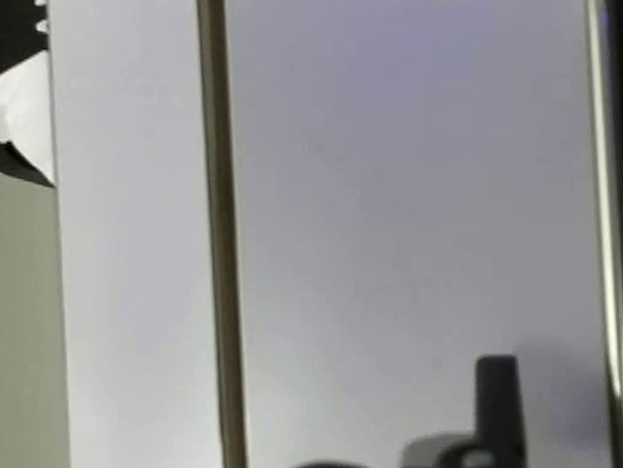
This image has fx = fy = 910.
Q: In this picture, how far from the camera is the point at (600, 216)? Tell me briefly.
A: 15.8 cm from the camera.
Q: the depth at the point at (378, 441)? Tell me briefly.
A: 17.3 cm, roughly.
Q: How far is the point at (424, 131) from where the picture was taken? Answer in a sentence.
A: The depth is 17.6 cm.
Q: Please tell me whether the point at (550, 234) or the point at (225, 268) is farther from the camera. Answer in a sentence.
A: That's the point at (225, 268).
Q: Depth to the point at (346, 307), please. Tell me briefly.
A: Looks like 17.8 cm.
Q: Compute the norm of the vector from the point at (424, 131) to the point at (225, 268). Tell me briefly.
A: Estimated: 5.2 cm.
